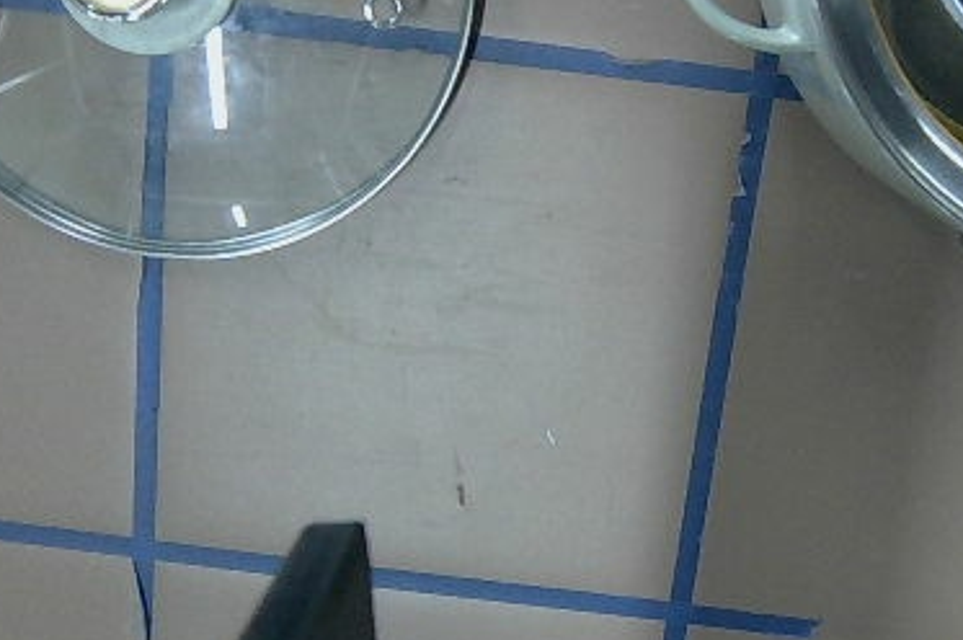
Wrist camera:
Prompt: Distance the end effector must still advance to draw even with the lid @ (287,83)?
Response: Approximately 334 mm

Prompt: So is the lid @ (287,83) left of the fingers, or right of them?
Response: Left

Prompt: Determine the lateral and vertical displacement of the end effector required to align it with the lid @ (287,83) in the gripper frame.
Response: Left by 161 mm; up by 40 mm

